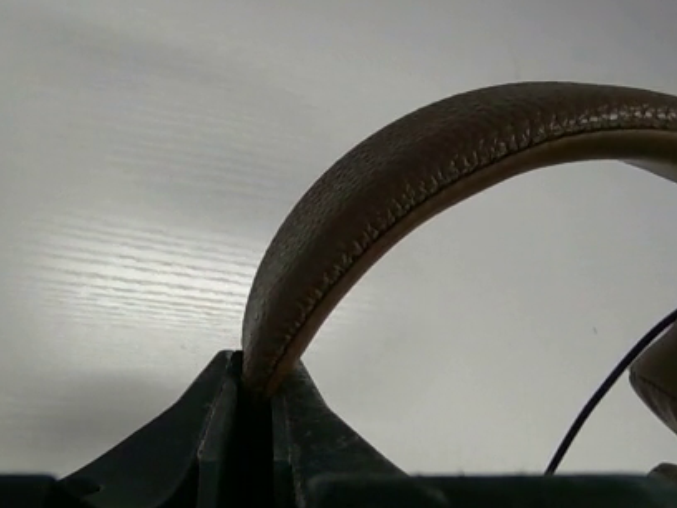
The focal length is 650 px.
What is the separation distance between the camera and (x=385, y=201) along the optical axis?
0.369ft

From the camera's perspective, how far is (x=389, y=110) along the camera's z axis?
38.5 centimetres

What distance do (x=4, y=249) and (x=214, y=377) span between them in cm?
18.2

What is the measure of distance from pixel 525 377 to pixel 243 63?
241 mm

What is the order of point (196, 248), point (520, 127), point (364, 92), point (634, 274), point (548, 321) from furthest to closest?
point (634, 274) > point (548, 321) > point (364, 92) > point (196, 248) > point (520, 127)

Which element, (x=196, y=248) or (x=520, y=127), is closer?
(x=520, y=127)

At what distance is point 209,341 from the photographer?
29.6cm

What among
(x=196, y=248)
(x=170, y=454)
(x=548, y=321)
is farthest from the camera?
(x=548, y=321)

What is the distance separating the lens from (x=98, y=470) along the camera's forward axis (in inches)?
3.02

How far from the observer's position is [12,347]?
0.251m

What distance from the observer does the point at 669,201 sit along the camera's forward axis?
0.507 metres

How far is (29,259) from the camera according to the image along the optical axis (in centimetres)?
26.3

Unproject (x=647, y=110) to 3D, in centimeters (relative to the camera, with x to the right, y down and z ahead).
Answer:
(5.3, -2.5, 11.8)

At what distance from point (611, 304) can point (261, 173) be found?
26.0cm

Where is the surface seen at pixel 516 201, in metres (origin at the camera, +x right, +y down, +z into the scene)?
(0.112, -0.032, 0.423)

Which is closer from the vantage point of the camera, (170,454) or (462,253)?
(170,454)

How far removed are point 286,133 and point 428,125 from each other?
0.761 feet

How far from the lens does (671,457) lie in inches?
17.39

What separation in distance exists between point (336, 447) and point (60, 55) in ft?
0.875

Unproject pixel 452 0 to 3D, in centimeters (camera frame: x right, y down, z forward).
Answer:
(7.2, -16.3, 43.5)

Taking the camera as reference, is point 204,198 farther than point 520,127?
Yes

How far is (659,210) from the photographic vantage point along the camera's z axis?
49.9 cm

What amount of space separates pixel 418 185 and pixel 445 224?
0.279m
